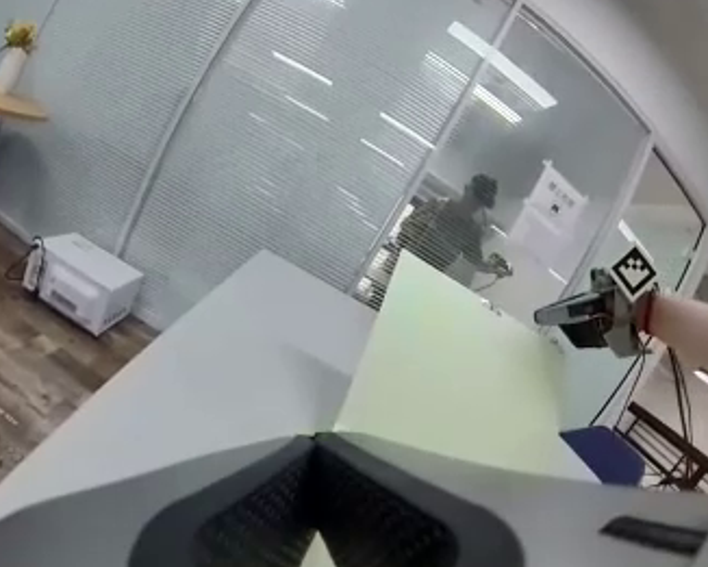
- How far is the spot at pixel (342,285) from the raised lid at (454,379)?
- 45.2 inches
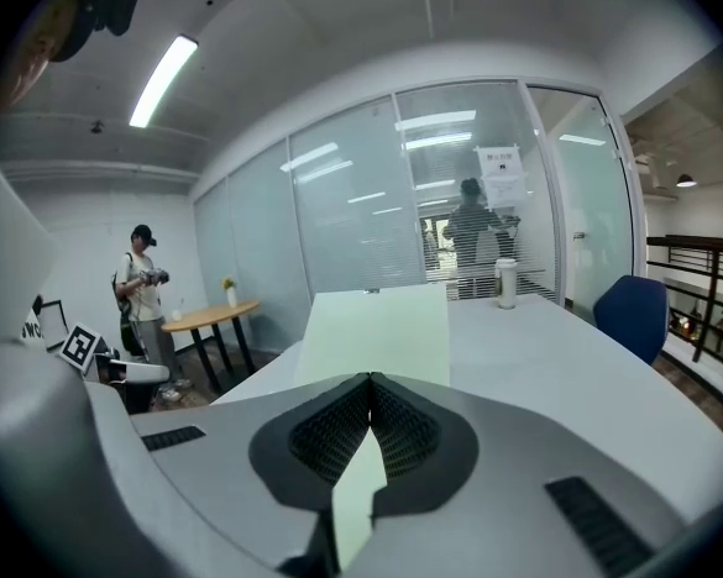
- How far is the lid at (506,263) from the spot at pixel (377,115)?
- 59.9 inches
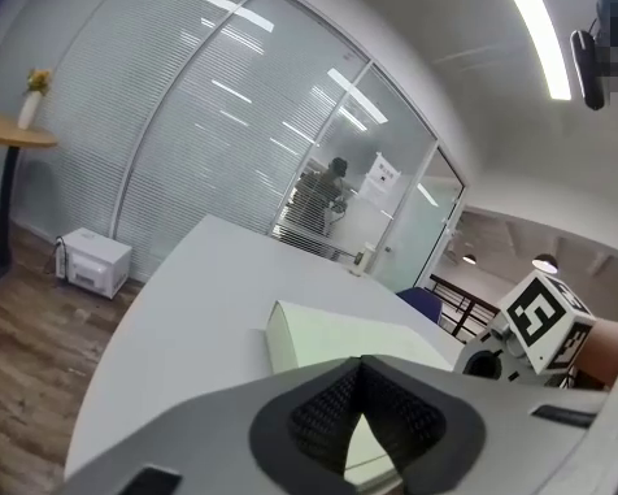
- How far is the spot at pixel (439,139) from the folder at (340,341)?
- 95.3 inches
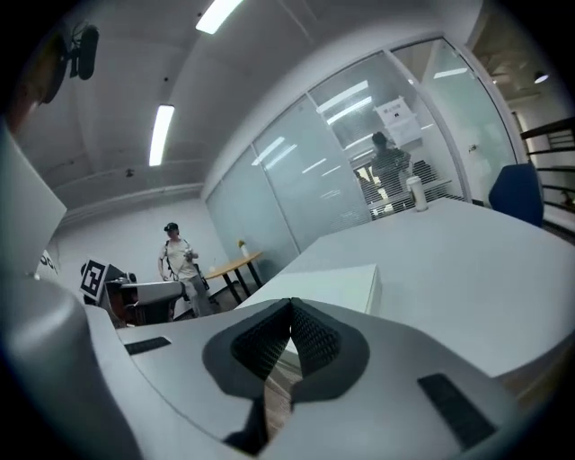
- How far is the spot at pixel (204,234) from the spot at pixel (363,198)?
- 131.5 inches
